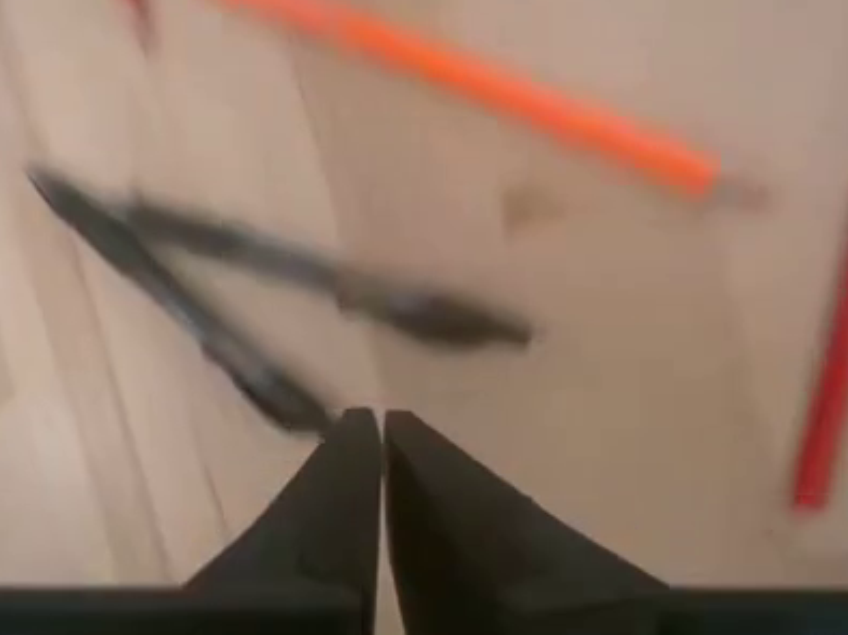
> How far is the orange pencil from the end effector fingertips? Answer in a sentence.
The orange pencil sits 11.2 cm from the gripper's fingertips.
